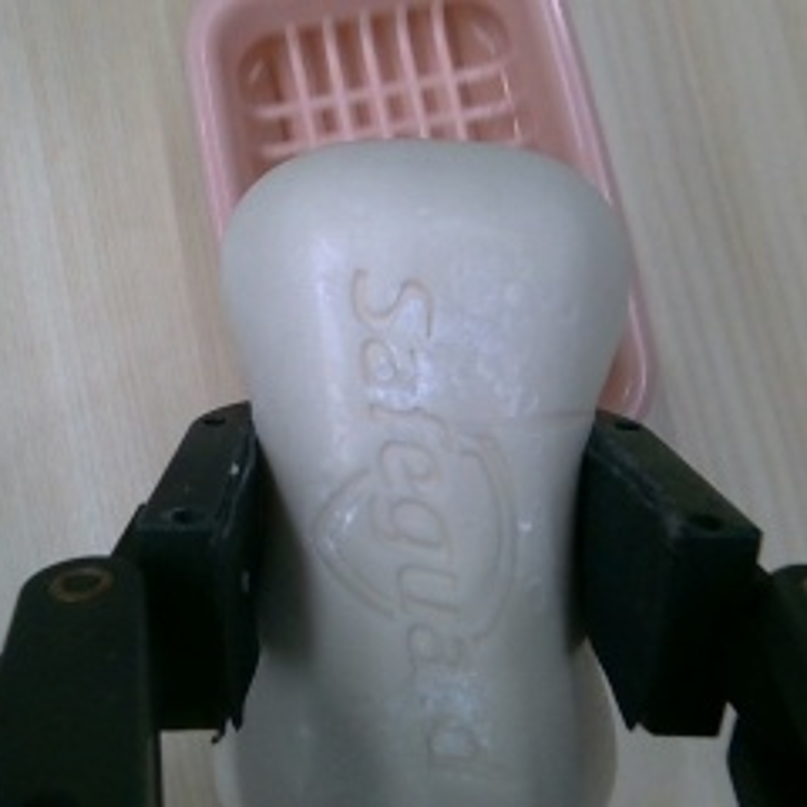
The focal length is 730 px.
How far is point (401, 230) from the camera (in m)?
0.072
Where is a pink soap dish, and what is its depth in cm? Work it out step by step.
Pixel: (317, 75)
Endpoints: (196, 116), (585, 90)
Apparent size = sqrt((585 - 196)^2 + (116 - 90)^2) = 390 px
Actual size: about 8.7 cm
Depth = focal length * actual size / apparent size = 730 * 8.7 / 390 = 16.3 cm
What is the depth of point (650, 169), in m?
0.190
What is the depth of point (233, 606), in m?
0.072
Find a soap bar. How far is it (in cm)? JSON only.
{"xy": [425, 260], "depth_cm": 7.1}
